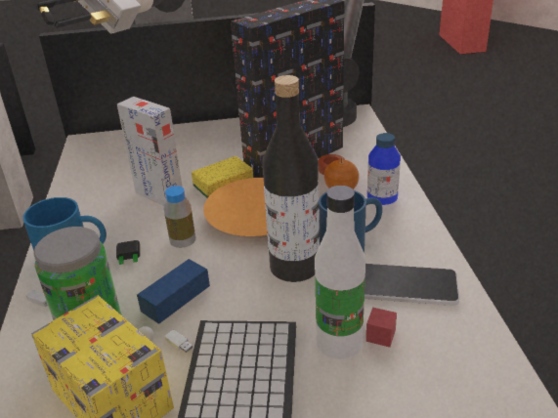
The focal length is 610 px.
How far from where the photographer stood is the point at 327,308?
73.9cm

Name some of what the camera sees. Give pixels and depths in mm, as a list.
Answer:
- block [381,326]: 780 mm
- box [105,369]: 654 mm
- bottle [384,170]: 1025 mm
- jar [73,270]: 733 mm

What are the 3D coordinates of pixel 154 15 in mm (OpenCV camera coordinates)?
(-423, -661, 2075)

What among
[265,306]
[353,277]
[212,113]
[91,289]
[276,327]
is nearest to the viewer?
[353,277]

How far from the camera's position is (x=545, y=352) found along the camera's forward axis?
1608 millimetres

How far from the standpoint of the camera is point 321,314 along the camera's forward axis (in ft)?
2.472

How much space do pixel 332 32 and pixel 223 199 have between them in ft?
1.165

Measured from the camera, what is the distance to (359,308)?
29.32 inches

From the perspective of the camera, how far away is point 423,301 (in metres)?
0.854

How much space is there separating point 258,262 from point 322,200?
0.138m

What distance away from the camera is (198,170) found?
3.710 ft

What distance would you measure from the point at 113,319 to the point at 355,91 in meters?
0.877

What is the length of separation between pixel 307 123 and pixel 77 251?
54.3 centimetres

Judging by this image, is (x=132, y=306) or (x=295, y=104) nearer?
(x=295, y=104)

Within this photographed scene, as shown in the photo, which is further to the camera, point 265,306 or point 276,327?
point 265,306

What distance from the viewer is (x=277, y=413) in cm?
69.7

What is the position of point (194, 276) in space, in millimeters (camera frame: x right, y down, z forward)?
(-120, 97, 875)

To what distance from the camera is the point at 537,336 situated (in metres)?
1.653
